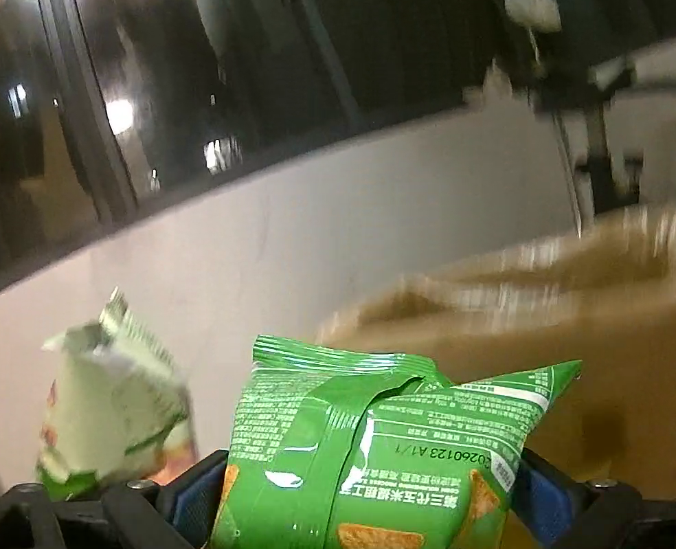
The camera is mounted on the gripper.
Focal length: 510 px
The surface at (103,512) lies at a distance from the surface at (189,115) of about 1.5 m.
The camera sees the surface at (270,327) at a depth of 1.3 m.
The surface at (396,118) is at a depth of 1.5 m.
